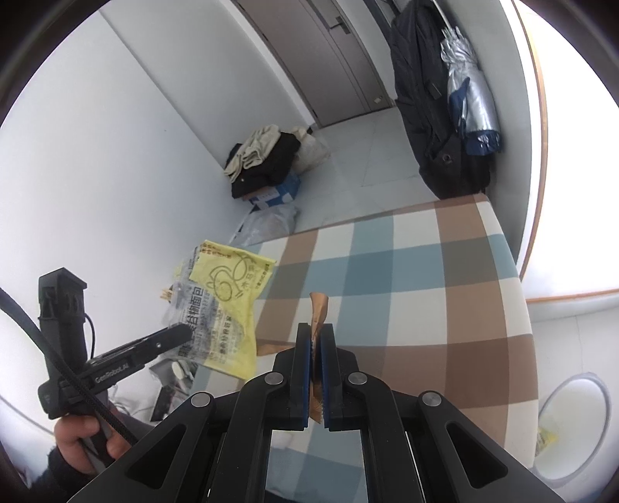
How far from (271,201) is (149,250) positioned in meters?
0.817

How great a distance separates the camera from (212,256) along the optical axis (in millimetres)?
227

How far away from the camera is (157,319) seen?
0.925m

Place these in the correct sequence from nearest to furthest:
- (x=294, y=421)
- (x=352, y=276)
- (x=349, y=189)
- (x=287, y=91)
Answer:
(x=294, y=421), (x=352, y=276), (x=349, y=189), (x=287, y=91)

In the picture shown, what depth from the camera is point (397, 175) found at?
43.76 inches

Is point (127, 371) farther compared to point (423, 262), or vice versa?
point (423, 262)

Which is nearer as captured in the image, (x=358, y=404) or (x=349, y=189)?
(x=358, y=404)

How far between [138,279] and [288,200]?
98.2 centimetres

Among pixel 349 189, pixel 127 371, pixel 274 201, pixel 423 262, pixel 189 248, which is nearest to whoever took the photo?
pixel 127 371

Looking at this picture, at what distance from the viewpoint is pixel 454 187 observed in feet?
1.341

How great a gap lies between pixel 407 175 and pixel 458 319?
3.490 feet

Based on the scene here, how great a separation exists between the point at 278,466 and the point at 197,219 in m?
1.225

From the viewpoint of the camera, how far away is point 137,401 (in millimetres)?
748

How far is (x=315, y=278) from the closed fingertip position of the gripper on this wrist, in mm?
203

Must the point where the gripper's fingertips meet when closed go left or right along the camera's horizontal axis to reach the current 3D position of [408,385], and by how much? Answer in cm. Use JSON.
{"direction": "right", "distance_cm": 8.5}

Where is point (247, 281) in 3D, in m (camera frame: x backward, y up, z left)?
(-0.217, -0.011, 0.063)

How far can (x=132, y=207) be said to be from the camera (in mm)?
839

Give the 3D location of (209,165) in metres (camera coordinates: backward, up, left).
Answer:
(-1.203, 0.606, 0.621)

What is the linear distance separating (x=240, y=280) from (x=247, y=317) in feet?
0.117

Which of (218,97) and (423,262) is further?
(218,97)

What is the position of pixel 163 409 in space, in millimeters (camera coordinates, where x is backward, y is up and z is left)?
(-818, -668, 724)

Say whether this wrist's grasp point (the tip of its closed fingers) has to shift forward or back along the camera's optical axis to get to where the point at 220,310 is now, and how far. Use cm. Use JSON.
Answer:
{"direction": "forward", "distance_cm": 8.4}

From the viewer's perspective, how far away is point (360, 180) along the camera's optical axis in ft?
4.070

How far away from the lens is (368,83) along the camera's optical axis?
5.720ft

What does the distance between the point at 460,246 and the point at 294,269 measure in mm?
237

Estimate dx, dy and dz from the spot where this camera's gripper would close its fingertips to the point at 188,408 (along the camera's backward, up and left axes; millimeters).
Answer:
(73, -6, 40)

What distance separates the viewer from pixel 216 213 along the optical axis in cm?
125.8
